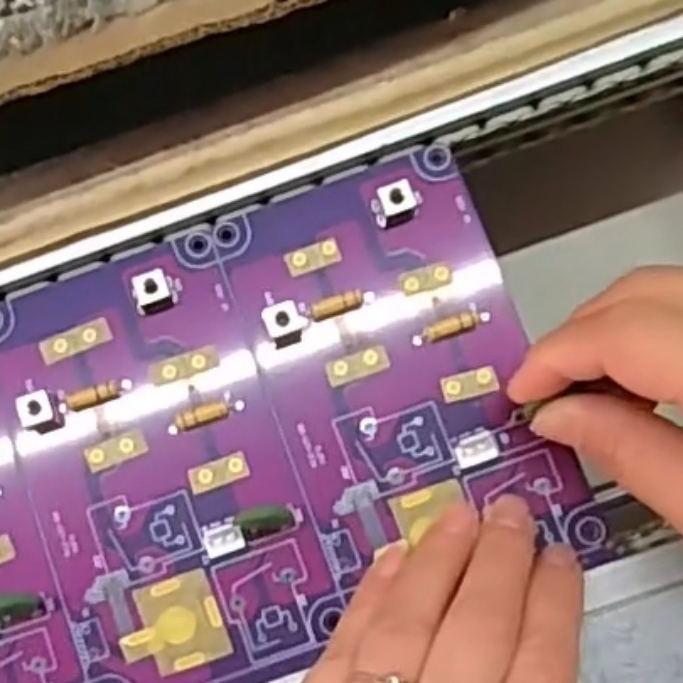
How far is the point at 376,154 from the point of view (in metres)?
0.333

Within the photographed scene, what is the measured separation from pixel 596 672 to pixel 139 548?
0.142 m

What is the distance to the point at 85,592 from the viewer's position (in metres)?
0.297

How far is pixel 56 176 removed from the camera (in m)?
0.313

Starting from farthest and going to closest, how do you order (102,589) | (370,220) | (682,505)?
(370,220) → (102,589) → (682,505)

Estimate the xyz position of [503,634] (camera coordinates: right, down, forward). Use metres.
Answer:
(0.043, 0.079, 0.263)

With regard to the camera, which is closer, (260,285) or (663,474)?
(663,474)

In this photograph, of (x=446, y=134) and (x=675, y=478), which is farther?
(x=446, y=134)

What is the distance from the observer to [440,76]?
328 mm

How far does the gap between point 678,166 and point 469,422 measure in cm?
20.4

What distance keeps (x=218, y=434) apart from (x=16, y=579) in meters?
0.080

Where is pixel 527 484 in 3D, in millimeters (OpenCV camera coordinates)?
(57, 45, 310)

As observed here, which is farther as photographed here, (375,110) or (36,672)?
(375,110)

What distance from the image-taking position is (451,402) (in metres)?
0.315

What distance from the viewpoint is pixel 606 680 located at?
0.286 meters

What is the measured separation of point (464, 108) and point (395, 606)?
0.164 metres

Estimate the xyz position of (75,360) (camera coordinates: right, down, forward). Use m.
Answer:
(-0.088, 0.006, 0.314)

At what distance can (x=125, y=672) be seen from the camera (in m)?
0.292

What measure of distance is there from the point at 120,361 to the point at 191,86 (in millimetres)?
91

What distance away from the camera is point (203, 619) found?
29.6 centimetres

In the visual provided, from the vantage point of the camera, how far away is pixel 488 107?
1.099ft

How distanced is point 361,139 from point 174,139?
0.202 ft

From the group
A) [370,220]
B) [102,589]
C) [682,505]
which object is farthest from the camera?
[370,220]
